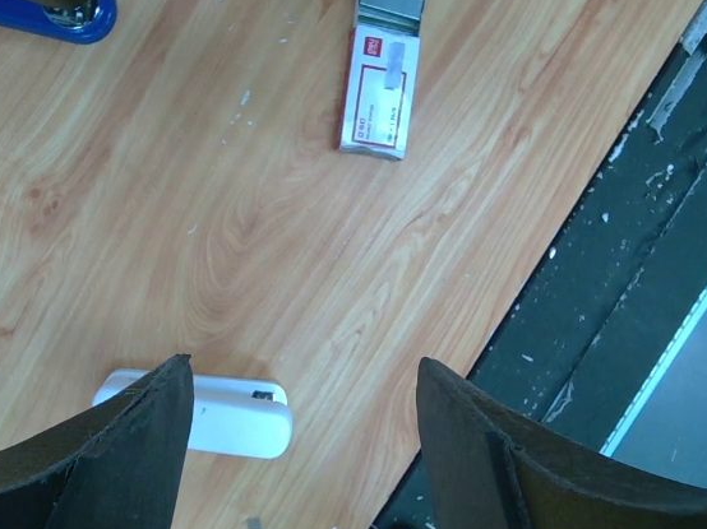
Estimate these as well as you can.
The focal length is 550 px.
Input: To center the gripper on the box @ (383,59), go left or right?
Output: I'm going with right.
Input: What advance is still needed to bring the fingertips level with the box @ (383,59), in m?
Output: 0.220m more.
